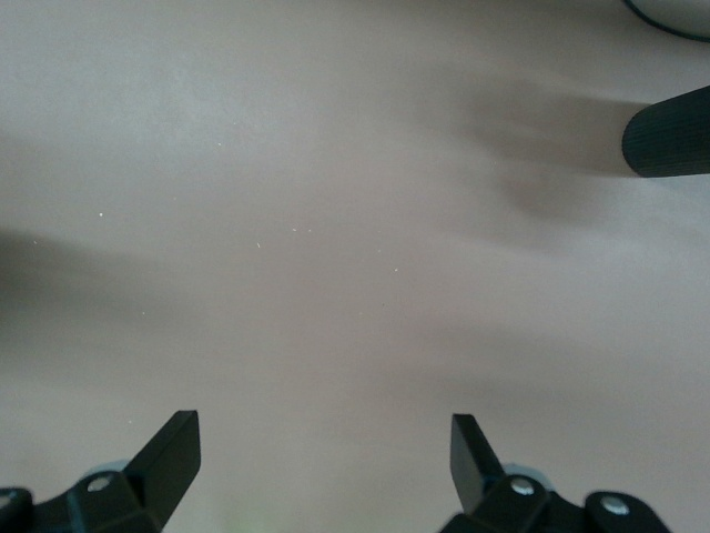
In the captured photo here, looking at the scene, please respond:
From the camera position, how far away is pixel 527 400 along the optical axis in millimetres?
630

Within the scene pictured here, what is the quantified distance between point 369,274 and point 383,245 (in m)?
0.044

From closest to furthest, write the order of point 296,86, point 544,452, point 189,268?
point 296,86
point 189,268
point 544,452

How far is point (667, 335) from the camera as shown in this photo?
0.613 m

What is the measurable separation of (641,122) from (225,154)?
525mm

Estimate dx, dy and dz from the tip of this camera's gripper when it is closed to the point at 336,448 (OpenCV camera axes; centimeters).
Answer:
(-2.1, 21.0, 47.9)

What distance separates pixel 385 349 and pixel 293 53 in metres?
0.415

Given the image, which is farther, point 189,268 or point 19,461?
point 19,461

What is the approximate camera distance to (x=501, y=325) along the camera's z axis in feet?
2.001

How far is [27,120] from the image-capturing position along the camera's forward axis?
561 millimetres

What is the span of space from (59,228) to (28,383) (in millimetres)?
240

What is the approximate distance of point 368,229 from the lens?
0.586 metres

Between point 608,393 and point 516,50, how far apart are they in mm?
500

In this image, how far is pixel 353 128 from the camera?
1.847 feet

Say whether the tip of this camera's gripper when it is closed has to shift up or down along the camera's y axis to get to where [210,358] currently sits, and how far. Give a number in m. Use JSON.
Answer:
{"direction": "down", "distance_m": 0.070}

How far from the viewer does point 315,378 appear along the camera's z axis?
0.623 metres

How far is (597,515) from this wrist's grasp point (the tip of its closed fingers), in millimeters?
95

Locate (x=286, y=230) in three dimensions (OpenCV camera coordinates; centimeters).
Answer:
(-9.7, -5.1, 58.6)

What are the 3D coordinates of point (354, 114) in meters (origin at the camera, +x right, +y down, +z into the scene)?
(-0.004, -0.200, 0.560)

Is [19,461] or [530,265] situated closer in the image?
[530,265]

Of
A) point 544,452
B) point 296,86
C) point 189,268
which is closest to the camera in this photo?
point 296,86

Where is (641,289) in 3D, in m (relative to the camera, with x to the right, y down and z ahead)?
(0.401, 0.030, 0.601)

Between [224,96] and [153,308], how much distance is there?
0.307 metres

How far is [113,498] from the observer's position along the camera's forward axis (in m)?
0.107

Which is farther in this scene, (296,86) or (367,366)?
(367,366)

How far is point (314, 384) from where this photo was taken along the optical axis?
24.61 inches

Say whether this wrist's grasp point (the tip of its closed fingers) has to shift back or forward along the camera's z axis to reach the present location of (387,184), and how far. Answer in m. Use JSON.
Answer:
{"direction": "forward", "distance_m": 0.412}
